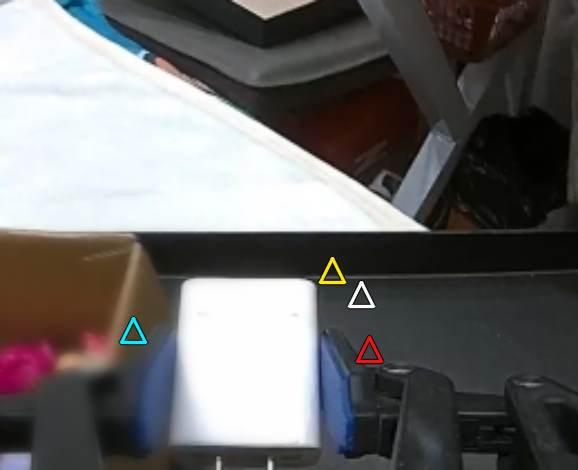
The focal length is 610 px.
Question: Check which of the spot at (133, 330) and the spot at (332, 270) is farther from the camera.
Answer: the spot at (332, 270)

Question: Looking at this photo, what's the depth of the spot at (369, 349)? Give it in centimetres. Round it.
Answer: 30 cm

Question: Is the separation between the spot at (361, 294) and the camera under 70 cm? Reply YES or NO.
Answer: YES

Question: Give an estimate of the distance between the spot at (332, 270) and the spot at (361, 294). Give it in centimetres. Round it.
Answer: 2 cm

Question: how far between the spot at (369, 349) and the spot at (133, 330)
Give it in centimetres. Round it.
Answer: 13 cm

